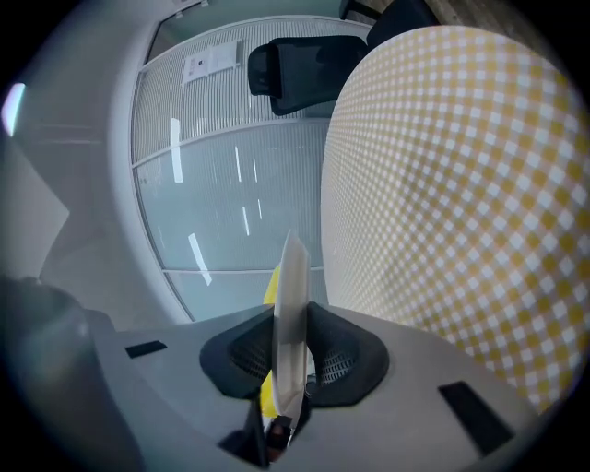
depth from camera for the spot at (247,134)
It's about 756 mm away.

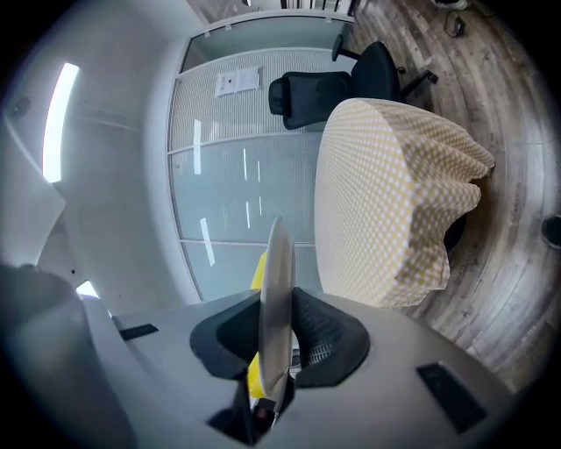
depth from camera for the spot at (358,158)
It's about 343 mm away.

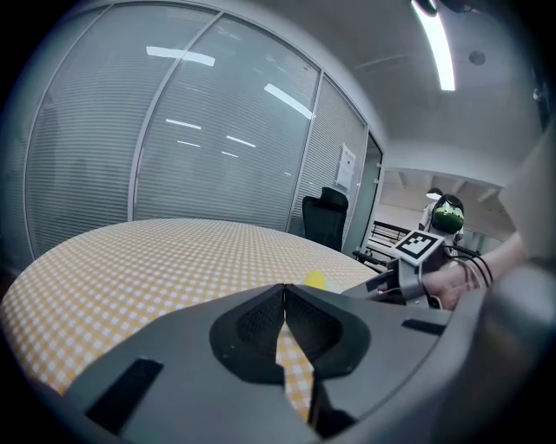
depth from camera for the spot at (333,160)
It's about 1211 mm away.

